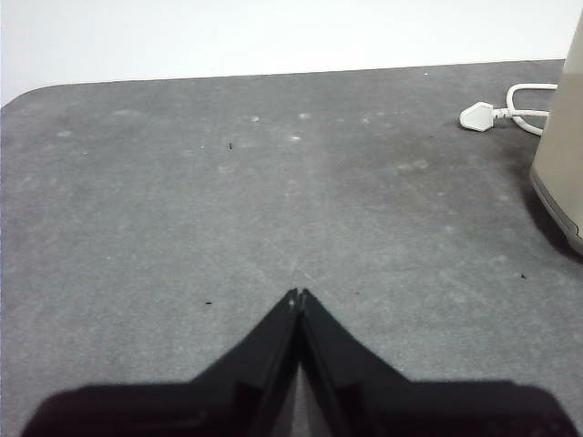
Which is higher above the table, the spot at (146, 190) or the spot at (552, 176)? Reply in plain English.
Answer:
The one that's higher is the spot at (552, 176).
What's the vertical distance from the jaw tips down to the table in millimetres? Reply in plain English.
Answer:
The fingertips are 106 millimetres off the table.
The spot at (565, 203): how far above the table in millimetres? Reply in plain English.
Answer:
Relative to the table, the height of the spot at (565, 203) is 33 millimetres.
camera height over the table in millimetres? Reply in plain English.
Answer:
The lens's height over the table is 205 millimetres.
